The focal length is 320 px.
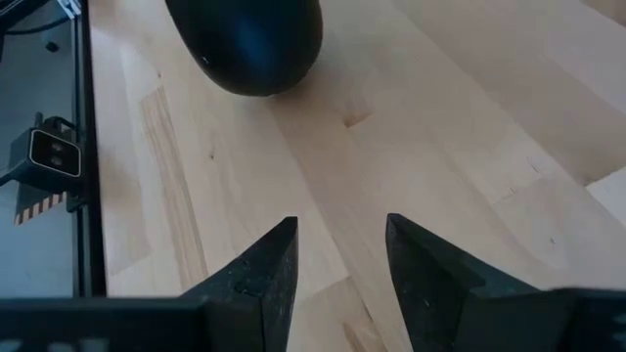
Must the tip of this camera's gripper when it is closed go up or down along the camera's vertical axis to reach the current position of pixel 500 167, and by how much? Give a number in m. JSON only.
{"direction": "up", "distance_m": 0.024}

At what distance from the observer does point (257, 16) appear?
0.19m

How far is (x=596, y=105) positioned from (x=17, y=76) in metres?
0.67

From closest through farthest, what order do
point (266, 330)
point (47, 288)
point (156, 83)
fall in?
1. point (266, 330)
2. point (47, 288)
3. point (156, 83)

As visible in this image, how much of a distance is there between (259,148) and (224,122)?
0.166 ft

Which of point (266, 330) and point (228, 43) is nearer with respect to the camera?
point (266, 330)

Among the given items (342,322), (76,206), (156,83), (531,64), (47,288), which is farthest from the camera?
(156,83)

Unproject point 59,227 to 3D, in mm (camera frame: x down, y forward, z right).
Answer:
(48, 300, -243)

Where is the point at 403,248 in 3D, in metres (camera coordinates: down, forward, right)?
(0.020, 0.088, 0.025)

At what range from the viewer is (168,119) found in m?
0.32

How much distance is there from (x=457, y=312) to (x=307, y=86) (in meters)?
0.24

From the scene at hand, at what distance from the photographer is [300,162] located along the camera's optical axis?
0.24m

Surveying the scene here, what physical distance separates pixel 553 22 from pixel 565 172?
11.7 cm

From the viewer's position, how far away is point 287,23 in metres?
0.20

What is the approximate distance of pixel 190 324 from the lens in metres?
0.03

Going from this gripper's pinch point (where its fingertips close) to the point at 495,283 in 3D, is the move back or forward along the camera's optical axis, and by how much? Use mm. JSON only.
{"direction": "back", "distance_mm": 47}

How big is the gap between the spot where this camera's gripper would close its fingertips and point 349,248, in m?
0.10

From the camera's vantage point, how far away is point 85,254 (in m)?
0.28

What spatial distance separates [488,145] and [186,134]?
0.827 ft

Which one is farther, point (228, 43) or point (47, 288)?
point (47, 288)

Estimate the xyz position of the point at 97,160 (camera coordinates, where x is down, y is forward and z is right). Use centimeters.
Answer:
(-1.7, 32.7, -22.5)

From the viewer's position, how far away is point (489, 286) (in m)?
0.06

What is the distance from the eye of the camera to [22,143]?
277mm

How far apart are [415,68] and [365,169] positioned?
0.09 m

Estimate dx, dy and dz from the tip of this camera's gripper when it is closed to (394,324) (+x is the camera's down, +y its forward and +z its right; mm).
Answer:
(66, 71, 36)

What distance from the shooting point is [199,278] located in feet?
0.76

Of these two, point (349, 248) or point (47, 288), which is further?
point (47, 288)
